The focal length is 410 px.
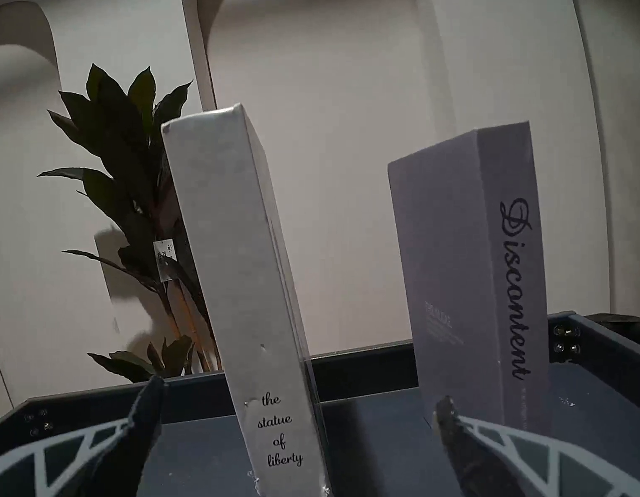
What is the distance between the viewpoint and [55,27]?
133.2 centimetres

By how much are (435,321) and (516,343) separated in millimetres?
93

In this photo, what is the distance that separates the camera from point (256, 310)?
20.1cm

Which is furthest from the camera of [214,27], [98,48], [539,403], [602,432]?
[214,27]

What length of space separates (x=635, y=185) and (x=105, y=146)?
6.134 feet

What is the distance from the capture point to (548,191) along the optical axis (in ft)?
4.447

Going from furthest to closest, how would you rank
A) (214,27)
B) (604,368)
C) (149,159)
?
(214,27) → (149,159) → (604,368)

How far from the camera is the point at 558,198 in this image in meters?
1.355

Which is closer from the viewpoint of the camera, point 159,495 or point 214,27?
point 159,495

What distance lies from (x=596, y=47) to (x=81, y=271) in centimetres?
221.1

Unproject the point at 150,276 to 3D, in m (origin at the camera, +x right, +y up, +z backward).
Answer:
(-0.523, -0.077, -1.230)

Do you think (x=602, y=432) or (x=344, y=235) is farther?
(x=344, y=235)

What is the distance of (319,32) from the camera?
4.940 feet

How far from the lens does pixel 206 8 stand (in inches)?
59.41

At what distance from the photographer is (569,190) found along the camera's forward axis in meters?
1.352

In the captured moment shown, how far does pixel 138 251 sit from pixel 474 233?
1148 mm

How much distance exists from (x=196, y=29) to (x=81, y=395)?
1394mm

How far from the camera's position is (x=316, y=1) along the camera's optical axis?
1.496 meters

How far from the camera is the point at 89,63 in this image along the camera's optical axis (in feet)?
4.400

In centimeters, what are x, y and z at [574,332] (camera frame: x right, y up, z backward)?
(27.1, -8.4, -41.1)

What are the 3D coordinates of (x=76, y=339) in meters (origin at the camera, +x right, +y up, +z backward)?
(-1.036, -0.368, -1.611)

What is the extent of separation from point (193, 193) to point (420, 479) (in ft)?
0.860

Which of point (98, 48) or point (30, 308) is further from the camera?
point (30, 308)
